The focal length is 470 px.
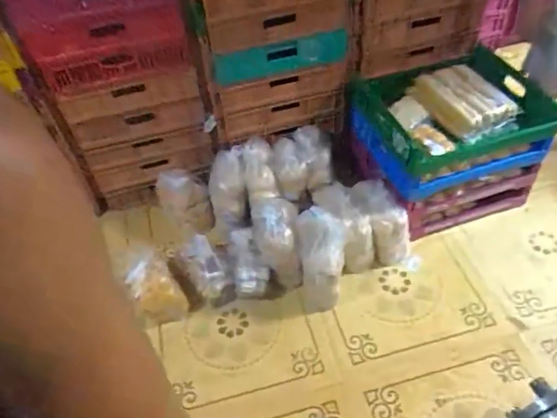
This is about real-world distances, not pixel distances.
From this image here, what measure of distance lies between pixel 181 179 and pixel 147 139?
0.194 m

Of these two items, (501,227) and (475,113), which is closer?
(475,113)

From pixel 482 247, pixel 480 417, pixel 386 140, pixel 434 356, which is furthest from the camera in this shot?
pixel 482 247

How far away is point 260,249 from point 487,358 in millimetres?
777

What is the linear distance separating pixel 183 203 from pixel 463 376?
1121mm

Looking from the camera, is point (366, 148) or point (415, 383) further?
point (366, 148)

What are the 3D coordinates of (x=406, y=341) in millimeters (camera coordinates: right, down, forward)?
(407, 420, 1501)

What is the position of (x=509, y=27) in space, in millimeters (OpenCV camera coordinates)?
(1140, -895, 2333)

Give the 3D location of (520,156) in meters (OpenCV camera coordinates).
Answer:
(0.814, -0.175, 1.590)

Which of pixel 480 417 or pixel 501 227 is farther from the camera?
pixel 501 227

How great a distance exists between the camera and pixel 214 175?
1.712 meters

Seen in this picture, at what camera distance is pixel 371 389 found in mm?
1406

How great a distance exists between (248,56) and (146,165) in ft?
1.883

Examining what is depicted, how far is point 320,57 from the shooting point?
1624 mm

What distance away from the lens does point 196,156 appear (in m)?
1.817

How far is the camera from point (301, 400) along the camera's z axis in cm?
139.9

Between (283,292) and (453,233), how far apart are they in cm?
70.7

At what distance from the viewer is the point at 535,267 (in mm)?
1721

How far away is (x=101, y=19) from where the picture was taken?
145.8 centimetres

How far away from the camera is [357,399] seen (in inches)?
54.80

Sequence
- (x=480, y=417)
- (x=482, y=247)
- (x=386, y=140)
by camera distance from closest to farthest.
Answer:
(x=480, y=417) < (x=386, y=140) < (x=482, y=247)

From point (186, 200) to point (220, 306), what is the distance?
44.9 centimetres

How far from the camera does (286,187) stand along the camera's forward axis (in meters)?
1.700
